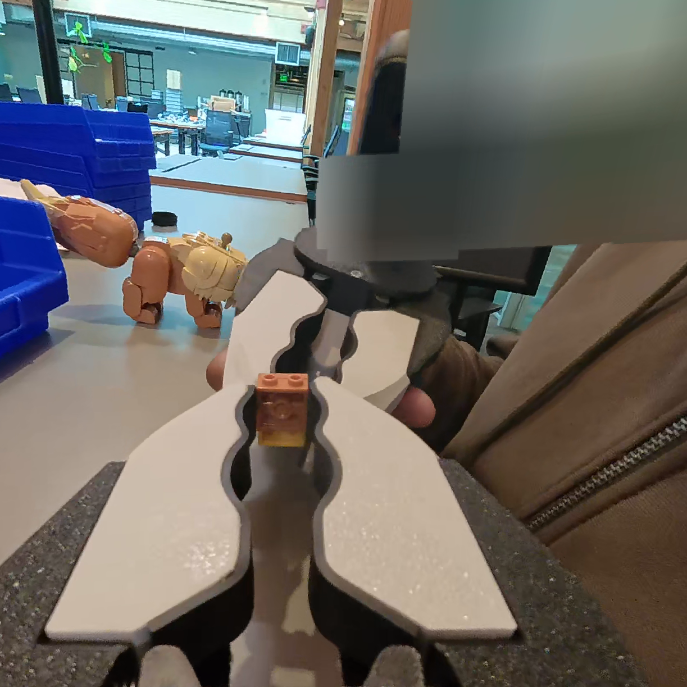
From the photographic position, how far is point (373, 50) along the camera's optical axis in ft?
5.307

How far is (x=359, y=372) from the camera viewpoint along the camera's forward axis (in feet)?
0.549

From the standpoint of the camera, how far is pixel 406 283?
0.733 ft

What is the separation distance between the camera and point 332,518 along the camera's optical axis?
77 millimetres

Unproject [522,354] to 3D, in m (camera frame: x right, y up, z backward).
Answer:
(0.095, -0.010, -0.267)

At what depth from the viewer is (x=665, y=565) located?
0.132 metres

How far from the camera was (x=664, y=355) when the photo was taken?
190 mm

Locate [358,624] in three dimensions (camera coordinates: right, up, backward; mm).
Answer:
(2, -43, -63)

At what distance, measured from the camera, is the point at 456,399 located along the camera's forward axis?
312 millimetres

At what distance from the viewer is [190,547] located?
68 mm

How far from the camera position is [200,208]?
1382 mm

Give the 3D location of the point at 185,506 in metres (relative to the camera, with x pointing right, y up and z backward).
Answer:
(-0.029, -0.030, -0.076)
